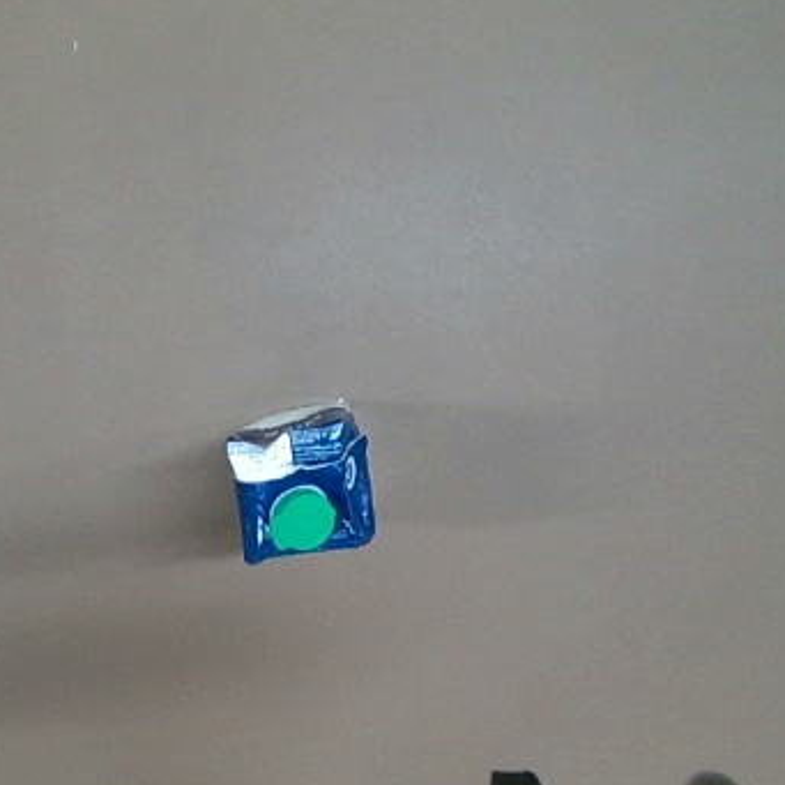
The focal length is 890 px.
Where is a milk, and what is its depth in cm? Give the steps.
Position in the image: (300, 500)
Endpoints: (237, 491), (367, 471)
Span in pixels = sqrt((367 - 237)^2 + (491 - 471)^2) = 132 px
Real span: about 6.9 cm
Distance from the camera = focal length * real span / span in pixels = 890 * 6.9 / 132 = 46.5 cm
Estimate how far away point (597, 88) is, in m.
0.616
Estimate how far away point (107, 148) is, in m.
0.627
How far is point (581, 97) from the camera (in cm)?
61.7
